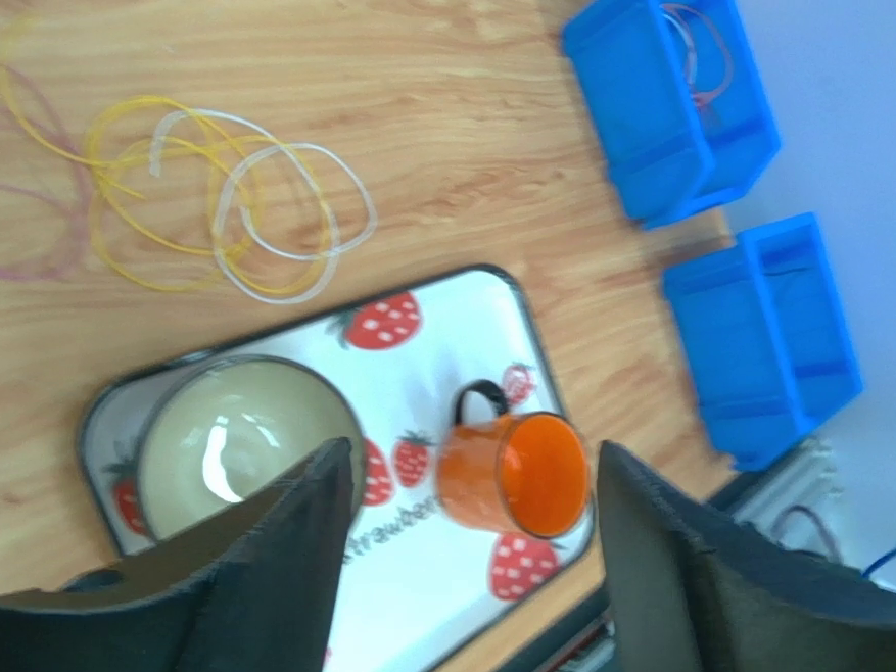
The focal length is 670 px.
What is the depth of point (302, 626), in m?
0.102
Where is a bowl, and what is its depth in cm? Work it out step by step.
Position in the image: (251, 412)
Endpoints: (138, 457), (358, 425)
Size in the image = sqrt((358 - 138)**2 + (457 - 425)**2) = 222 px
True size ~ 12.1 cm
Depth = focal length * true size / size in the image = 670 * 12.1 / 222 = 36.5 cm
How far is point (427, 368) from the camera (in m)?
0.519
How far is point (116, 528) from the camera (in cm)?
37.3
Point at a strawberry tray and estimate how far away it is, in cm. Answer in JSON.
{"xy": [433, 335], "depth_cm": 52.5}
